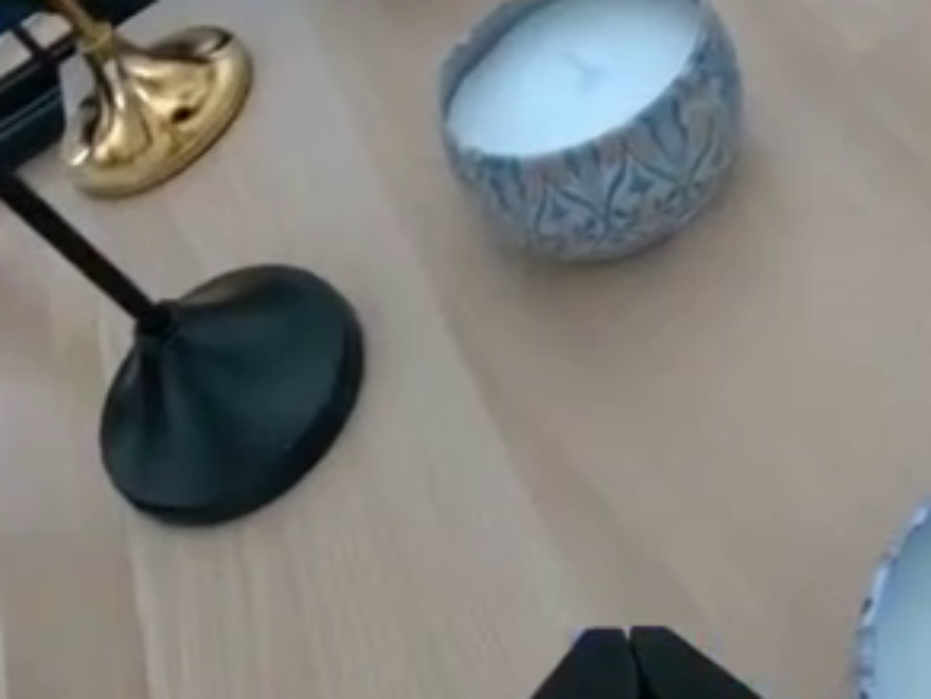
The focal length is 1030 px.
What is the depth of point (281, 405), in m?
0.222
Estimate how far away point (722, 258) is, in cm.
20.8
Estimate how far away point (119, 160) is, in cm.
30.3
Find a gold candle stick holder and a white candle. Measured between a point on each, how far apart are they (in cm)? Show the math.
Gold candle stick holder: at (160, 106), depth ≈ 30.2 cm
White candle: at (586, 61), depth ≈ 21.1 cm
Offset across the image ≈ 12.3 cm
Depth offset = 30.2 - 21.1 = 9.1 cm
Straight-line distance = √(offset across the image² + depth offset²) = √(12.3² + 9.1²) = 15.3 cm
